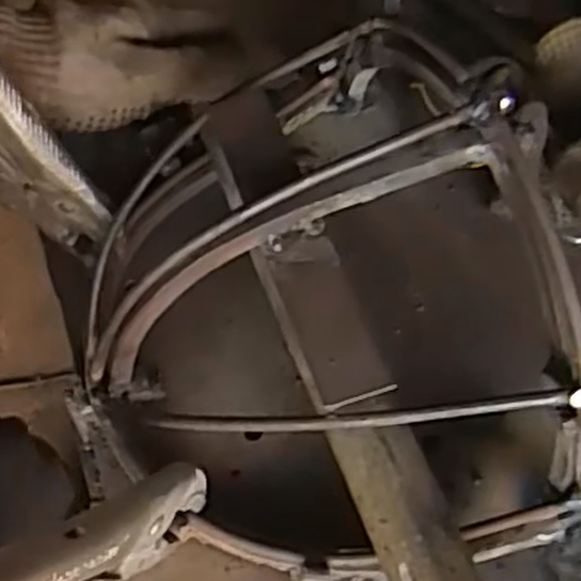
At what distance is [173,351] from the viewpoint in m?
0.410

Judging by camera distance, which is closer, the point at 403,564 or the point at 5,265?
the point at 403,564

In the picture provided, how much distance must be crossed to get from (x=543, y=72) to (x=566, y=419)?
213 mm

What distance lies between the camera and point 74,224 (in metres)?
0.382

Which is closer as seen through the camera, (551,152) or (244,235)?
(244,235)

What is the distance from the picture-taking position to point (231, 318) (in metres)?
0.414

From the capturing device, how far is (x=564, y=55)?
441 millimetres

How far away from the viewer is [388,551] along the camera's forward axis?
31.7cm

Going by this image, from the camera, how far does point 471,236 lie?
0.430 meters

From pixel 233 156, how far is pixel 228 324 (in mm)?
87

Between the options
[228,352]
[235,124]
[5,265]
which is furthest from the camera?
[5,265]

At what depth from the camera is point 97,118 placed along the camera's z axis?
1.303 feet

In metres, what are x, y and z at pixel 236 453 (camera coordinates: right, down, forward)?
(-0.024, 0.072, 0.382)

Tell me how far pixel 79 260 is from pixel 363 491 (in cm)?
18.1

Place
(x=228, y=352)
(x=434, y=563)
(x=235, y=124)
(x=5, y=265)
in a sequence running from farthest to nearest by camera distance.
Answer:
(x=5, y=265) → (x=228, y=352) → (x=235, y=124) → (x=434, y=563)

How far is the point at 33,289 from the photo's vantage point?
144.3 centimetres

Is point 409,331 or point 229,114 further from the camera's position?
point 409,331

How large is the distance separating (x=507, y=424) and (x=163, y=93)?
21.9 centimetres

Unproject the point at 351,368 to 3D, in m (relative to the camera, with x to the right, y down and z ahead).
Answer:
(0.022, 0.028, 0.301)

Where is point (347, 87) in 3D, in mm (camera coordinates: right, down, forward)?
(30, -107, 445)

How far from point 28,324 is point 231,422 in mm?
1032

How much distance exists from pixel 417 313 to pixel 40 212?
0.599ft

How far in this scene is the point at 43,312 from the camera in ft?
4.196
